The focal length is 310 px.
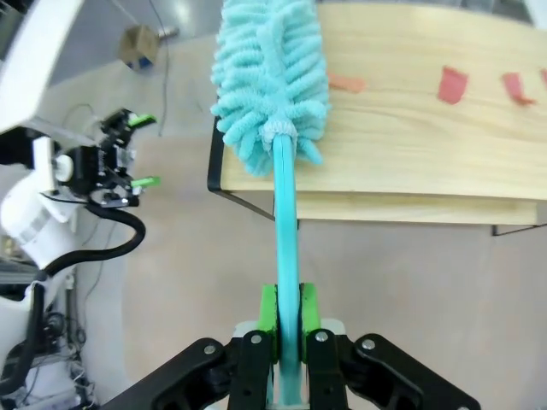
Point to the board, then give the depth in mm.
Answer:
[402, 137], 228 mm

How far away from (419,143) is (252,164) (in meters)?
0.146

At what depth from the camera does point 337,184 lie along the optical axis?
0.236 meters

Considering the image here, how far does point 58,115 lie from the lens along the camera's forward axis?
2.103m

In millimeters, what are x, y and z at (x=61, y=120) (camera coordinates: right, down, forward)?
(-1748, -763, 2076)

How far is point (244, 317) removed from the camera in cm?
58.1

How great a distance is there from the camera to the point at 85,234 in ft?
5.981

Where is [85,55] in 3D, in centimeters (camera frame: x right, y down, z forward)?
(-166.6, -139.0, 215.0)

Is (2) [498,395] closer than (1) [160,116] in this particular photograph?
Yes

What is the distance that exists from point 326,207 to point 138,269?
469 millimetres

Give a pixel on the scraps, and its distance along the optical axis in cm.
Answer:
[453, 84], 22.0 cm

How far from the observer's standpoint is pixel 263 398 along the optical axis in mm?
78

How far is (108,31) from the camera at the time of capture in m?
2.128

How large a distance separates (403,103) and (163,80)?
195.9 centimetres

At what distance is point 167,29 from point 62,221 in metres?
2.065

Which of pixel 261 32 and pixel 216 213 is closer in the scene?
pixel 261 32

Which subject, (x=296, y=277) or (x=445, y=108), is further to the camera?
(x=445, y=108)

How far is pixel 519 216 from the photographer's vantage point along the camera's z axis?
1.112ft

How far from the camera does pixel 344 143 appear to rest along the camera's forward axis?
0.240 m

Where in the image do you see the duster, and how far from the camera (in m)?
[272,81], 0.146 m
